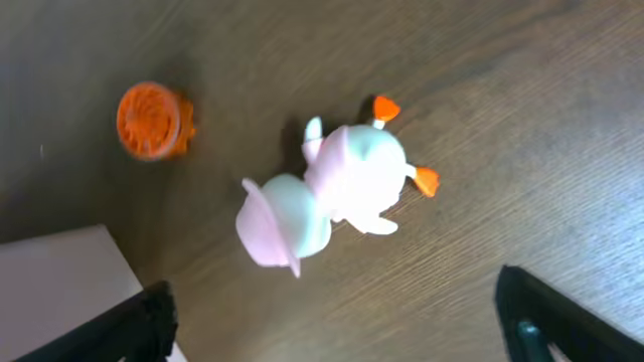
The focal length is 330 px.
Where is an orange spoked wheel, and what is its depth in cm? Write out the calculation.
Pixel: (155, 129)
Endpoints: (155, 83), (155, 160)
Apparent span = 160 - 83 = 77 px
Physical span ~ 5.3 cm
Depth = focal length * physical span / apparent span = 330 * 5.3 / 77 = 22.7 cm
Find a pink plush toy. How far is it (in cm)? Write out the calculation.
Pixel: (358, 170)
Endpoints: (242, 240), (402, 146)
Apparent span = sqrt((402 - 242)**2 + (240 - 146)**2) = 186 px
Physical span ~ 10.4 cm
Depth = focal length * physical span / apparent span = 330 * 10.4 / 186 = 18.5 cm
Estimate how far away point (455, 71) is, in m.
0.20
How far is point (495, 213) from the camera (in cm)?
19.6
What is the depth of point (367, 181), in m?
0.17
